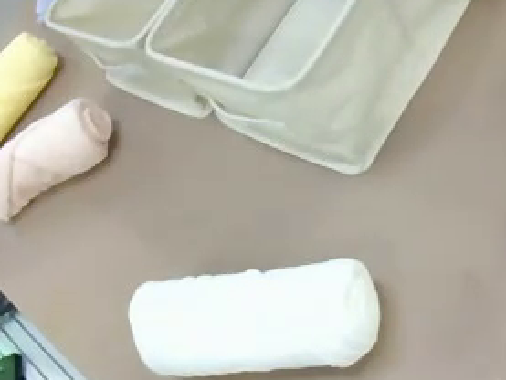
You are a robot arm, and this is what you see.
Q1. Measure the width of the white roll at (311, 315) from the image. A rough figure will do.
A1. ~8 centimetres

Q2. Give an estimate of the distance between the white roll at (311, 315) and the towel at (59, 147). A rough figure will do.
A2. ~43 centimetres

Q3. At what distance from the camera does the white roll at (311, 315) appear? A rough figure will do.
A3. ~51 centimetres

